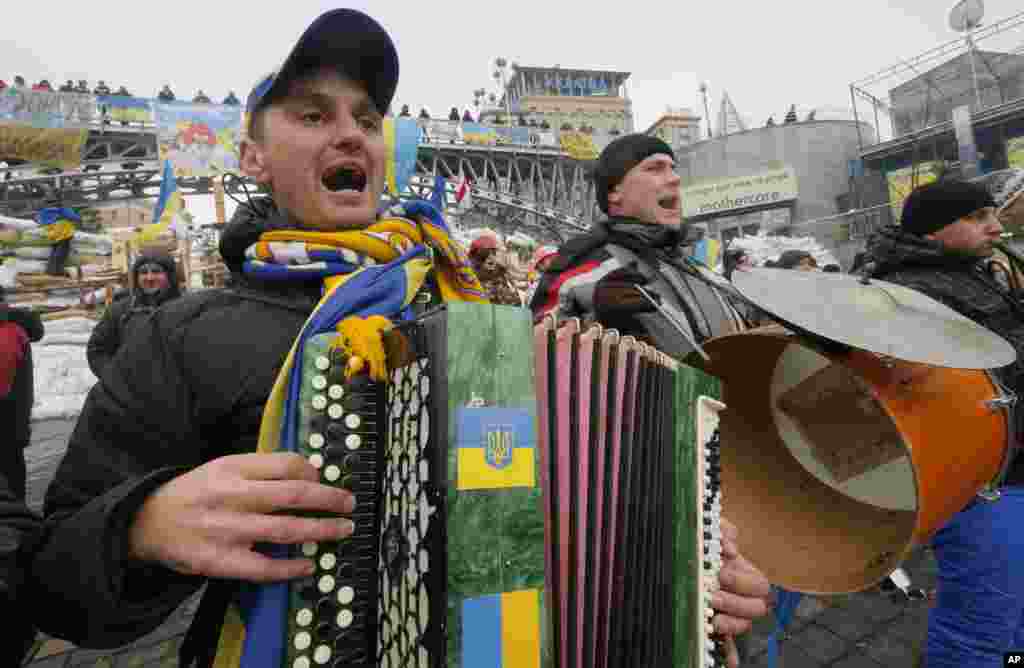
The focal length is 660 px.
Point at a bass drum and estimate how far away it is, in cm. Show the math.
Position in the image: (848, 456)
Opposite edges: (722, 456), (1008, 453)
Span in pixels = √((1008 - 722)² + (456 - 453)²) = 286 px
Physical span ≈ 50.6 cm
Distance = focal length · physical span / span in pixels = 660 · 50.6 / 286 = 116.8 cm
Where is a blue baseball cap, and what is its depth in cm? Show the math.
Position in the image: (340, 52)
Opposite edges: (249, 93), (393, 45)
Span in pixels = √((393 - 249)² + (93 - 45)²) = 152 px
Physical span ≈ 22.1 cm
Distance = focal length · physical span / span in pixels = 660 · 22.1 / 152 = 96.0 cm
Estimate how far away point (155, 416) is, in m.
0.84
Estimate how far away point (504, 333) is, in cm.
68.6
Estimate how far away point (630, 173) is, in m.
1.73
